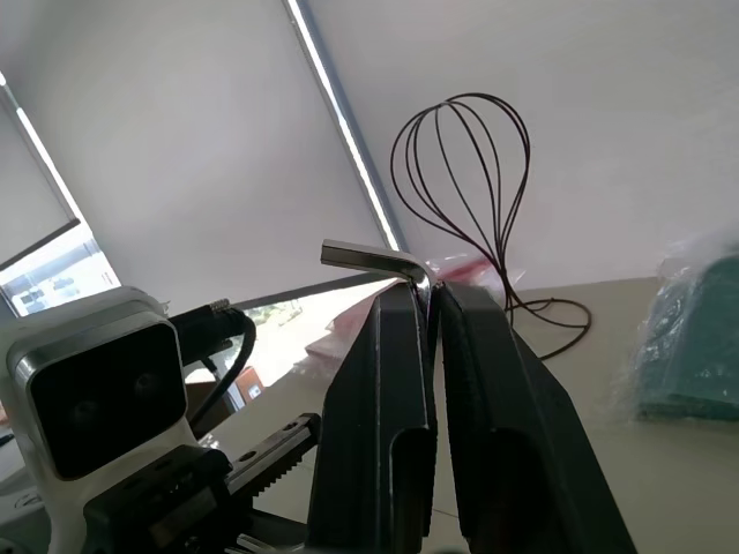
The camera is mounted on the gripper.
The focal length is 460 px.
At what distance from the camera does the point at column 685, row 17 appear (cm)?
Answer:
I'd estimate 50.4 centimetres.
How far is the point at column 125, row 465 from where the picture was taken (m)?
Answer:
Its depth is about 0.148 metres.
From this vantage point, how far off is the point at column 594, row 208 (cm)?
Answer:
Its depth is about 66.3 centimetres.
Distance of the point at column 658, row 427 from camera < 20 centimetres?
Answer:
no
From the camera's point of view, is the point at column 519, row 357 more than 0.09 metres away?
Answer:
no
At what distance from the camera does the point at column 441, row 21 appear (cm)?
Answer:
Roughly 67.6 centimetres.
